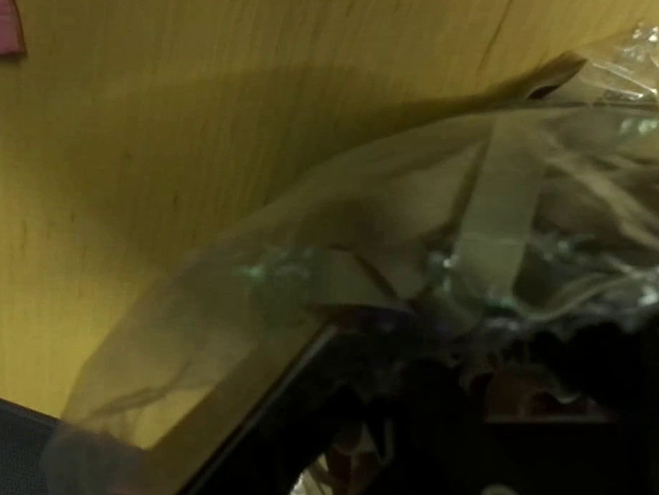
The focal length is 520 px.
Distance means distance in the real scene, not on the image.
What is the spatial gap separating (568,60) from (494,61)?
1.06 inches

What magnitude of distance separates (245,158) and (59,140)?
0.303 feet

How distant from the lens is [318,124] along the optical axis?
0.22m

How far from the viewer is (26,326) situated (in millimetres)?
334

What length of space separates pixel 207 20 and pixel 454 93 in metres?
0.10

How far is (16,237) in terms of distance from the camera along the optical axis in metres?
0.30

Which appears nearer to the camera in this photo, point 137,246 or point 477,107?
point 477,107

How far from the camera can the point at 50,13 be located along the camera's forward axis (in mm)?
229

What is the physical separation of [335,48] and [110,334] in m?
0.21

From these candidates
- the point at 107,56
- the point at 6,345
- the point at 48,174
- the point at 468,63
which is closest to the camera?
the point at 468,63

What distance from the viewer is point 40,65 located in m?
0.24

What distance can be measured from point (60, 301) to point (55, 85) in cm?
12.9

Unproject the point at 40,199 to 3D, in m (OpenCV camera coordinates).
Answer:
(-0.146, -0.024, 0.281)

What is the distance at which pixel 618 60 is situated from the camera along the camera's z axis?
0.18 meters

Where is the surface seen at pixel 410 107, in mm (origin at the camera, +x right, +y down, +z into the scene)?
(33, -57, 209)

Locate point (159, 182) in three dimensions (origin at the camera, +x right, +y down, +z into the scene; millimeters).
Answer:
(-80, -31, 258)

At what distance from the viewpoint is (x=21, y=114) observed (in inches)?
10.15

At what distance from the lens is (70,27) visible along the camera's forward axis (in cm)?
23.0

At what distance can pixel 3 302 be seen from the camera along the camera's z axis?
12.89 inches

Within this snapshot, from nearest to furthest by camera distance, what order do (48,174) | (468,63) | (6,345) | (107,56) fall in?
1. (468,63)
2. (107,56)
3. (48,174)
4. (6,345)

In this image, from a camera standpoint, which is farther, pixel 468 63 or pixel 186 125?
pixel 186 125

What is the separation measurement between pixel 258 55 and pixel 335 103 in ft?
0.12

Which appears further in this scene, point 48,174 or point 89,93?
point 48,174
